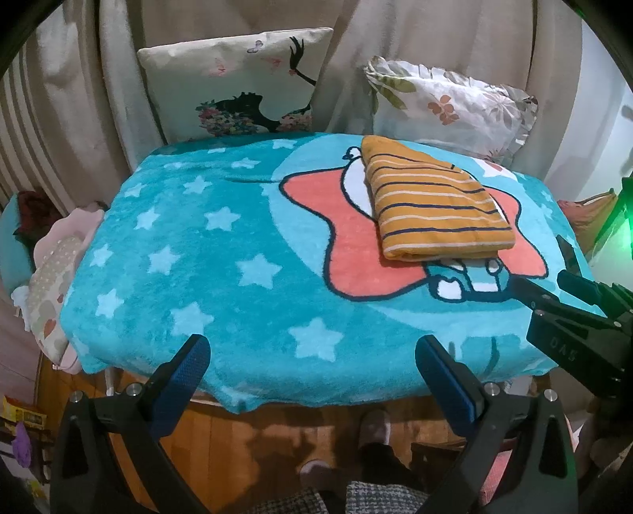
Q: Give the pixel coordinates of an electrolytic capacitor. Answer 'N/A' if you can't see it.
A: N/A
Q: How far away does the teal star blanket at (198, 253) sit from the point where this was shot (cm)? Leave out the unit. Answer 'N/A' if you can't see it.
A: 30.7
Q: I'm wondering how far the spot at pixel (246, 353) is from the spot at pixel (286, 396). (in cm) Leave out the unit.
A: 6.7
